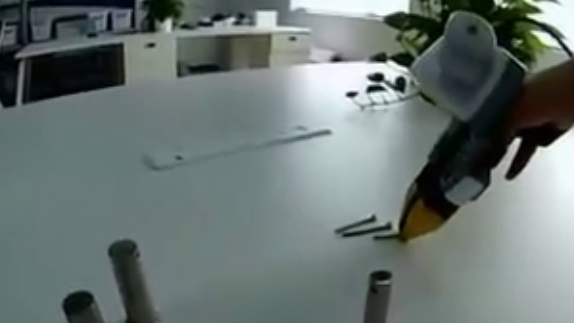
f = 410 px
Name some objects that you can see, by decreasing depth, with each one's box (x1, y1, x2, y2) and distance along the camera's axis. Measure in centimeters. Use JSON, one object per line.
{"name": "white storage bin", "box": [109, 10, 134, 31], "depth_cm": 441.1}
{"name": "white desk", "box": [17, 27, 311, 104], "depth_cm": 263.7}

